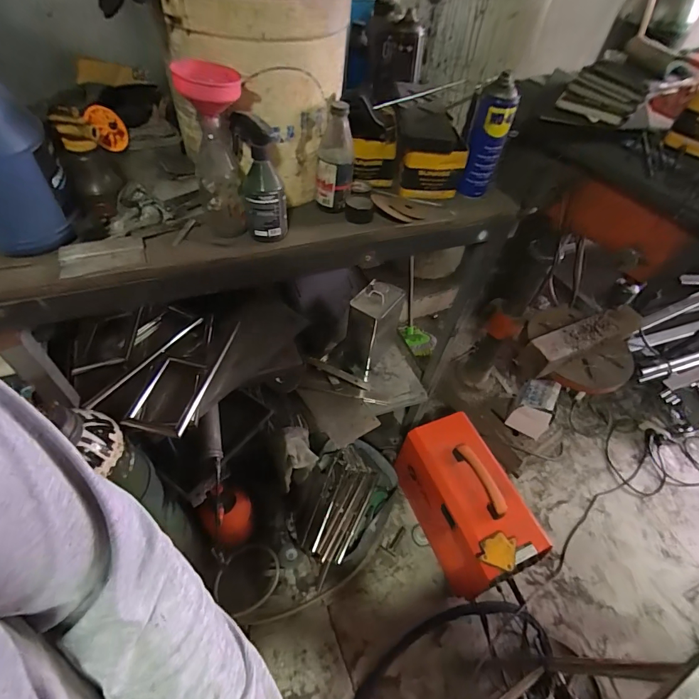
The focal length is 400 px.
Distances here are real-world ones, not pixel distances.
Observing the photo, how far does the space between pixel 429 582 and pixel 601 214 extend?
46.57 inches

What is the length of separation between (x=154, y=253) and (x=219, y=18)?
12.41 inches

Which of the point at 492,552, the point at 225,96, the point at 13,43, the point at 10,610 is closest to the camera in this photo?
the point at 10,610

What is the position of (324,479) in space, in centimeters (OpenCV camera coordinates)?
(-7.8, 40.9, 127.2)

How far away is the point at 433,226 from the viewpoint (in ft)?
2.47

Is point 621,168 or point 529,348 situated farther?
point 529,348

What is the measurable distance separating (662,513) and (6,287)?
6.737 ft

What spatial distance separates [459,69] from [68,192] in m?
1.31

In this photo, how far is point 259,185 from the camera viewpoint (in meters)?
0.60

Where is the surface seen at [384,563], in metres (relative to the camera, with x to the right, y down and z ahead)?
(0.114, 0.701, 1.318)

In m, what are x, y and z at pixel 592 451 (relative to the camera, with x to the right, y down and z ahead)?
(1.013, 0.426, 1.684)

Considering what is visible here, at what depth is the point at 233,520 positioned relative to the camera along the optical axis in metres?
1.18

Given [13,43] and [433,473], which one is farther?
[433,473]

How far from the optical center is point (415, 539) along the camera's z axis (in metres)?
1.38

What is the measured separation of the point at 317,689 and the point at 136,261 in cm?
120.6

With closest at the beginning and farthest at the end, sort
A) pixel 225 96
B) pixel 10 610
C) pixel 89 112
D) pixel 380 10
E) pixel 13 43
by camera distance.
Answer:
pixel 10 610
pixel 225 96
pixel 89 112
pixel 13 43
pixel 380 10

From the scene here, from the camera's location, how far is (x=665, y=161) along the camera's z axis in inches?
31.53

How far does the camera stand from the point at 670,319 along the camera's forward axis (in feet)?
6.55

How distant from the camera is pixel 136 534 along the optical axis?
31.2 centimetres

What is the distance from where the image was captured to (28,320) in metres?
0.59

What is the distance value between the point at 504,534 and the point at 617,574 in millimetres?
663

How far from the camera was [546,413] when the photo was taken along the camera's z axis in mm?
1445

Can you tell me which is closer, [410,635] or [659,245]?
[659,245]
